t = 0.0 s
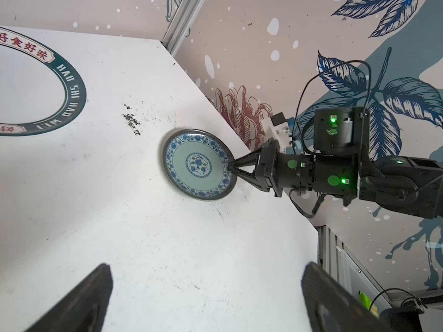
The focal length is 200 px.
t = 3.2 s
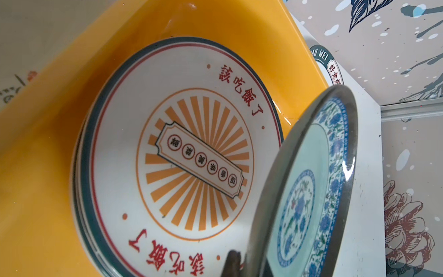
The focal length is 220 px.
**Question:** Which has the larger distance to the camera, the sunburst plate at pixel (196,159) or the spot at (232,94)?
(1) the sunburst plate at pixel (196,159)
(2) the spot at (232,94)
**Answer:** 2

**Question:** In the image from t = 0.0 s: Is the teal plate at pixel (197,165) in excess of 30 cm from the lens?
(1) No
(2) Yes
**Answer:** 2

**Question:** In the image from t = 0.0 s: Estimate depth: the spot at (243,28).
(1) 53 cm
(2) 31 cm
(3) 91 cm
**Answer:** 1

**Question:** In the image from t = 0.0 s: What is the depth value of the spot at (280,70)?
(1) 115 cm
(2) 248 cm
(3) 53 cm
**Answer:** 3

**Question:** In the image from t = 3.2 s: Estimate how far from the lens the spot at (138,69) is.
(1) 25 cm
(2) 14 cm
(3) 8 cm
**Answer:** 2

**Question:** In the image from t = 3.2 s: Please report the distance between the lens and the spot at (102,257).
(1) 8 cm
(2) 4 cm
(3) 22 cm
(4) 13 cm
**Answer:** 4

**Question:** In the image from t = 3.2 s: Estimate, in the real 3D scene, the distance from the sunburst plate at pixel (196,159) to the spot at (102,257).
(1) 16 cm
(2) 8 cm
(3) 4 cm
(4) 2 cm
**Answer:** 2

